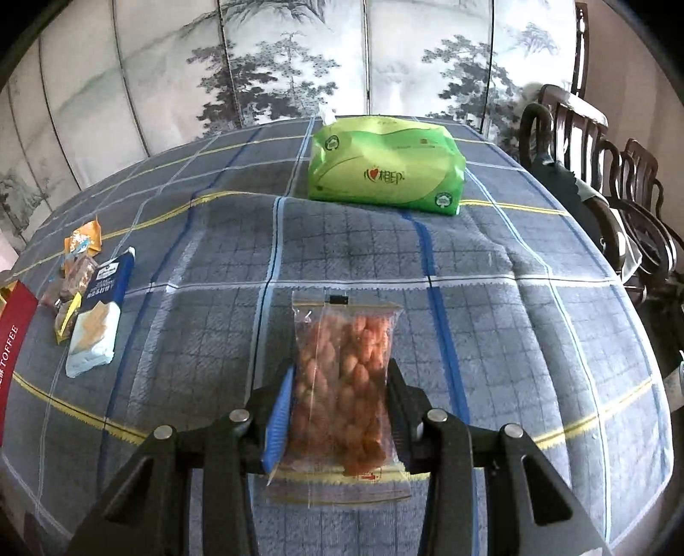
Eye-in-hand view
### Camera-to-checked tabletop at (x=492, y=342) range? I need it in cm. No need to be exact. Return JSON.
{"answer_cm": 13}

### What's the depth of pixel (x=183, y=220) in this frame? I need it in cm. No need to be exact. Return JSON.
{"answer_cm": 23}

### Estimate how far from the lens pixel (x=466, y=420) is. I need it in cm. No need to be exact. Return JSON.
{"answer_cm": 11}

### If I'm looking through this camera, how far away is pixel (x=402, y=486)? I need it in cm. No need to be exact. Return JSON.
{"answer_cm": 9}

### What's the distance to pixel (x=209, y=139) from the camera position? I need it in cm. No need to be exact. Return JSON.
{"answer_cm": 44}

### Given pixel (x=373, y=317) and pixel (x=465, y=132), return the one closer to the camera. Return JSON.
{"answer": "pixel (x=373, y=317)"}

